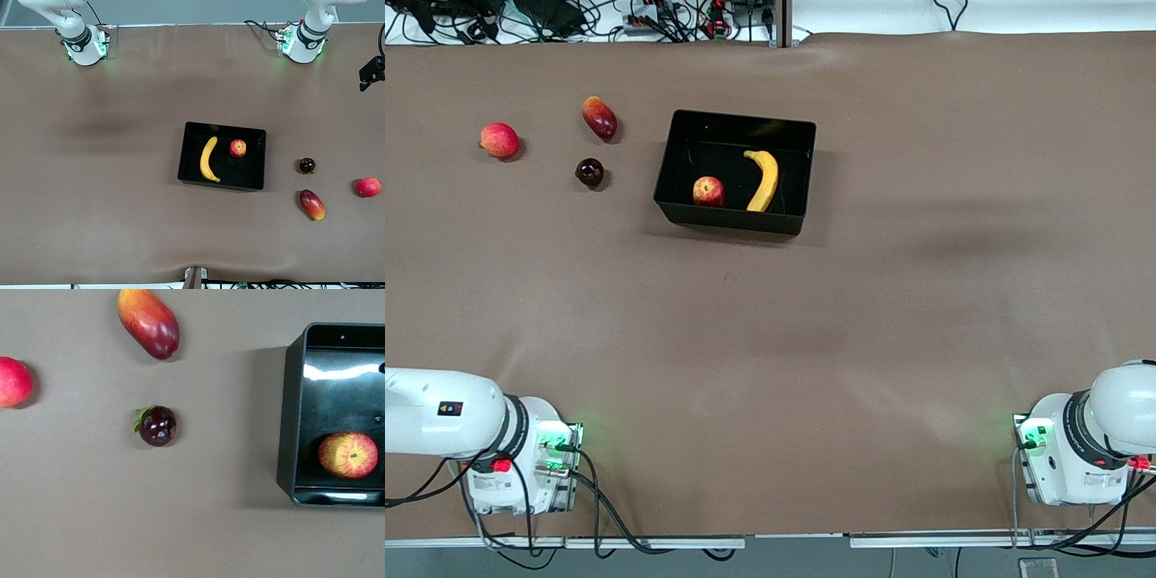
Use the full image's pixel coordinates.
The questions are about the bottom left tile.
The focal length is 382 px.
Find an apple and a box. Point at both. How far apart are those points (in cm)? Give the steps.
Apple: at (347, 455), depth ≈ 54.2 cm
Box: at (289, 413), depth ≈ 54.7 cm
Difference across the image ≈ 10.2 cm
Depth difference = 54.7 - 54.2 = 0.5 cm
Total distance = √(difference across the image² + depth difference²) = √(10.2² + 0.5²) = 10.2 cm
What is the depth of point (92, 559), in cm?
65.2
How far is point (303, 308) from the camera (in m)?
0.577
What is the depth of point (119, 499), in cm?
63.3
